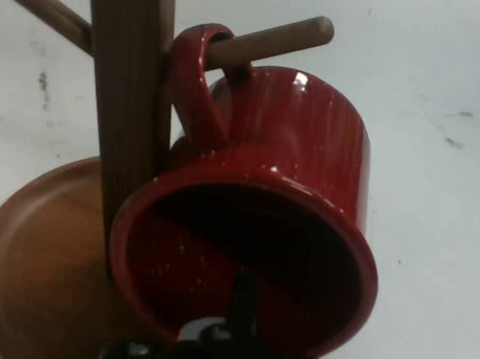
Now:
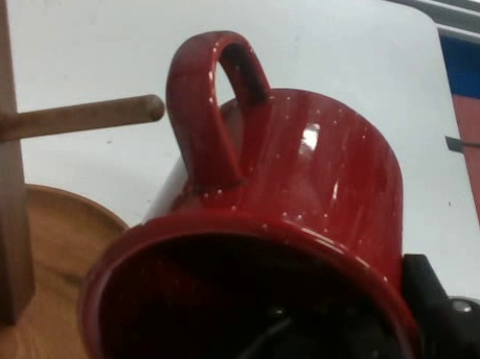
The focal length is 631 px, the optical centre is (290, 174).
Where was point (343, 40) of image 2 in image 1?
[414, 11]
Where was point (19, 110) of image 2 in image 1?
hidden
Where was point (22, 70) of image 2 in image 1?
hidden
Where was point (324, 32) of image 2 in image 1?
[395, 5]
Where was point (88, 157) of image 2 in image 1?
hidden
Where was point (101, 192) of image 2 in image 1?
hidden
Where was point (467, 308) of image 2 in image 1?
on the gripper
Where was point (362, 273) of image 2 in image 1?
moved
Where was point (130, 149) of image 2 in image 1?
hidden
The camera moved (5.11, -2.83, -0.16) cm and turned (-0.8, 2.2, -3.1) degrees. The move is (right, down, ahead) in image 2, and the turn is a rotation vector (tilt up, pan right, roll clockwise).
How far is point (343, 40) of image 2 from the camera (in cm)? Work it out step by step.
Match in image 1: (414, 11)
Lens distortion: small
Corrected for the turn = (414, 11) rotated by (0.8, -2.2, 3.1) degrees = (398, 9)
Parallax in x = 398 - 343 = 55 px
Pixels from centre = 398 - 290 = 108 px
Depth = (focal length * move right - pixels from centre * move ahead) / parallax = (631 * 5.11 - 108 * (-0.16)) / 55 = (3224.41 - (-17.28)) / 55 = 3241.69 / 55 = 58.9 cm
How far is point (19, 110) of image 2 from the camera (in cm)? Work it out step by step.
Match in image 1: hidden, so can't triangulate
Estimated depth ≈ 43.8 cm
